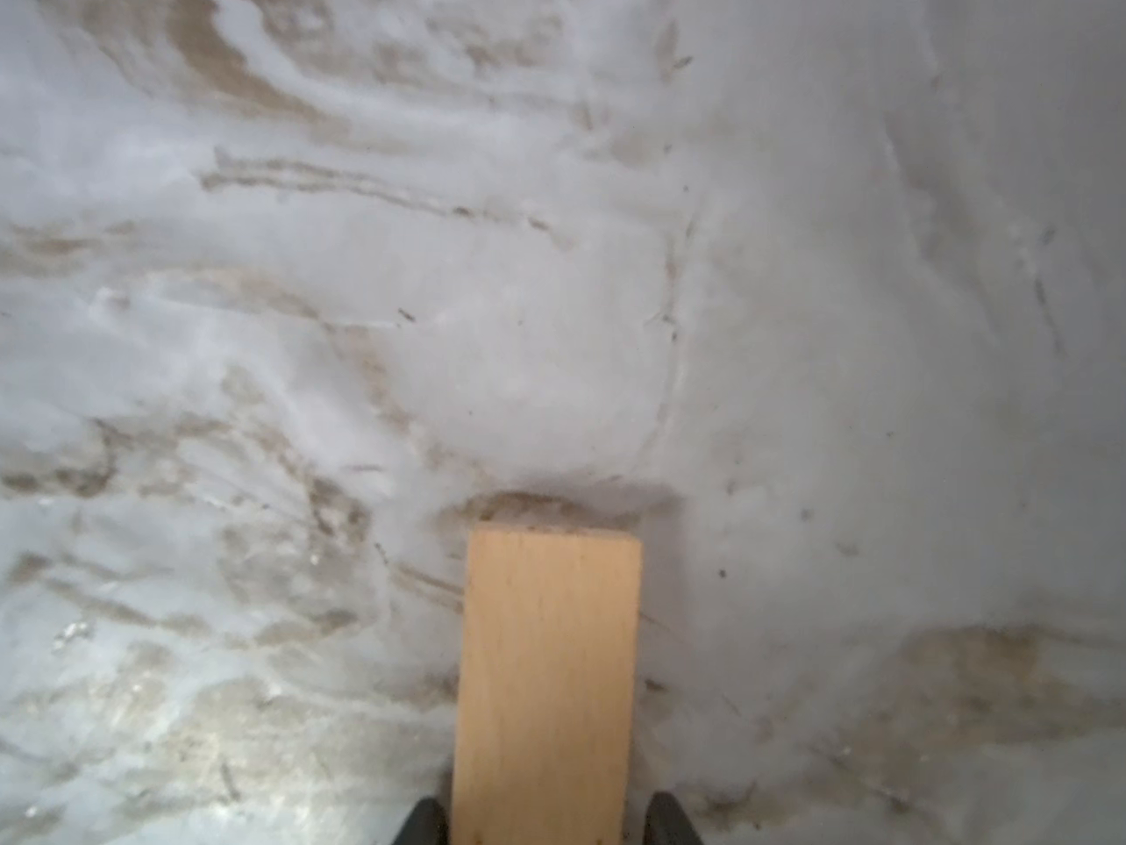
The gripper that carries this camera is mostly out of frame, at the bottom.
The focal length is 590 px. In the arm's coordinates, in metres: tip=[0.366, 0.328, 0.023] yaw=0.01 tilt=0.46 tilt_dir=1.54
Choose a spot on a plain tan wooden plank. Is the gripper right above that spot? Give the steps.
Plain tan wooden plank: at (550, 661)
Where the gripper would land: (539, 834)
Gap right in the image ~ 0.001 m
Gap up in the image ~ 0.029 m
Image right, in the arm's axes = (cos(yaw), sin(yaw)) = (cos(0.01), sin(0.01)) = (1.000, 0.010)
Image up, in the arm's axes = (-sin(yaw), cos(yaw)) = (-0.010, 1.000)
Move = gap right * image right + gap up * image up = 0.001 * (1.000, 0.010) + 0.029 * (-0.010, 1.000) = (0.001, 0.029) m
New position = tip + move = (0.366, 0.328) + (0.001, 0.029) = (0.367, 0.357) m
Distance to move = sqrt(0.001**2 + 0.029**2) = 0.029 m
Lined up (within 0.02 m)? 0.029 >= 0.02, so no
